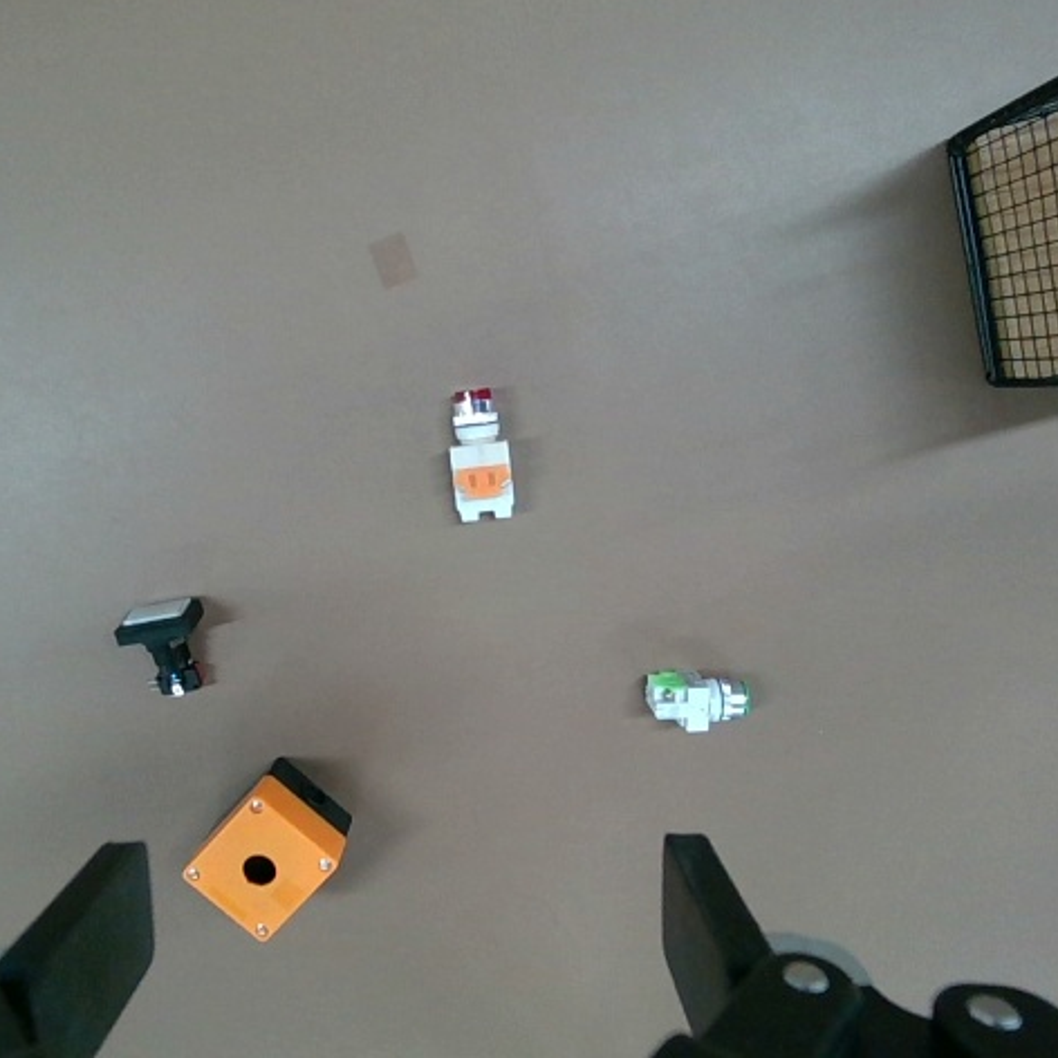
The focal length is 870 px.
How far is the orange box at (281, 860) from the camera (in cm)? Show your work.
True size: about 7.3 cm
Opposite edges: (231, 815), (314, 889)
Size in pixels = sqrt((314 - 231)^2 + (889 - 815)^2) = 111 px
Distance from the camera = focal length * true size / size in pixels = 870 * 7.3 / 111 = 57.2 cm
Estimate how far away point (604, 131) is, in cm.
53.5
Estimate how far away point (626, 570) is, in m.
0.582
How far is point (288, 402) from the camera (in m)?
0.568
